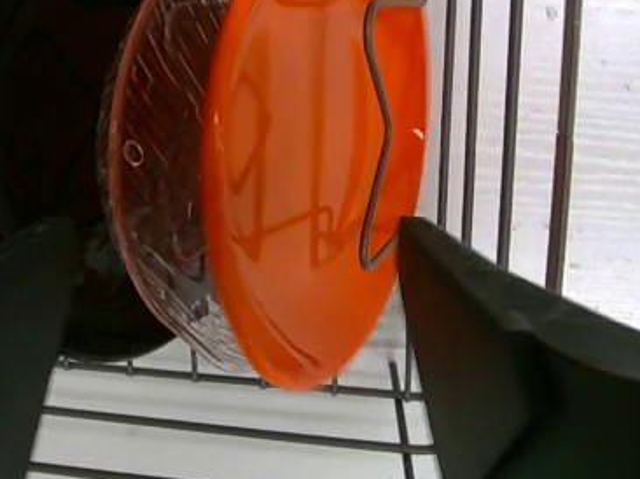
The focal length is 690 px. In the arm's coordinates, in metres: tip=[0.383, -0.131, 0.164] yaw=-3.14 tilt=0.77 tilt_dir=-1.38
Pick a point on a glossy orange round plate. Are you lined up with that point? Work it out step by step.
Glossy orange round plate: at (303, 200)
Where the gripper would land if it went straight down: (233, 227)
Gap right in the picture ≈ 0.013 m
Gap up in the picture ≈ 0.000 m
Picture right, in the arm's axes = (cos(yaw), sin(yaw)) = (cos(-3.14), sin(-3.14)) = (-1.000, -0.002)
Picture up, in the arm's axes = (-sin(yaw), cos(yaw)) = (0.002, -1.000)
Move = gap right * picture right + gap up * picture up = 0.013 * (-1.000, -0.002) + 0.000 * (0.002, -1.000) = (-0.013, 0.000) m
New position = tip + move = (0.383, -0.131) + (-0.013, 0.000) = (0.370, -0.131) m
Distance to move = sqrt((-0.013)^2 + 0.000^2) = 0.013 m
Lined up (within 0.02 m)? 0.013 < 0.02, so yes
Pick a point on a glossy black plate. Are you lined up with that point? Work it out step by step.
Glossy black plate: at (34, 130)
Where the gripper would land if it went straight down: (233, 227)
Gap right in the picture ≈ -0.061 m
Gap up in the picture ≈ 0.019 m
Picture right, in the arm's axes = (cos(yaw), sin(yaw)) = (cos(-3.14), sin(-3.14)) = (-1.000, -0.002)
Picture up, in the arm's axes = (-sin(yaw), cos(yaw)) = (0.002, -1.000)
Move = gap right * picture right + gap up * picture up = -0.061 * (-1.000, -0.002) + 0.019 * (0.002, -1.000) = (0.061, -0.019) m
New position = tip + move = (0.383, -0.131) + (0.061, -0.019) = (0.444, -0.150) m
Distance to move = sqrt(0.061^2 + (-0.019)^2) = 0.064 m
Lined up (within 0.02 m)? 0.064 >= 0.02, so no
